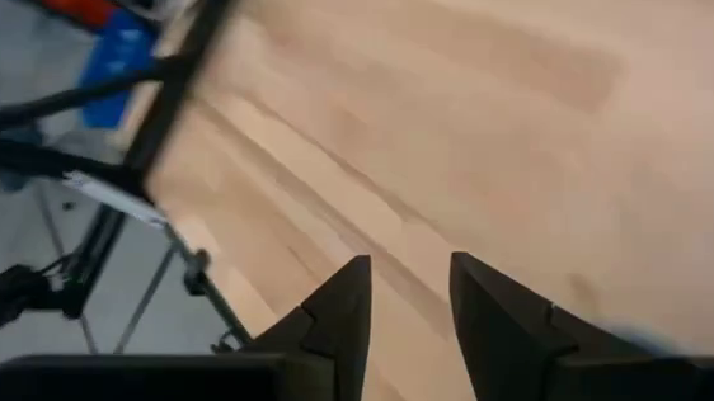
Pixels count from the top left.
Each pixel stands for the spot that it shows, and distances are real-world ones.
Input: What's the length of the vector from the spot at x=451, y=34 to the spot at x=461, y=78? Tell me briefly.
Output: Straight line: 48 mm.
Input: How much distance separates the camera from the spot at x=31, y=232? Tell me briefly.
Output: Somewhere near 3288 mm.
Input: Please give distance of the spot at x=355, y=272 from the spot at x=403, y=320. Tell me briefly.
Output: ~293 mm
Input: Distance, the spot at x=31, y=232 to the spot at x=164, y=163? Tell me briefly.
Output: Looks like 3464 mm.
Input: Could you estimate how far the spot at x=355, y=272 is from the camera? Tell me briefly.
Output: Roughly 93 mm from the viewpoint.
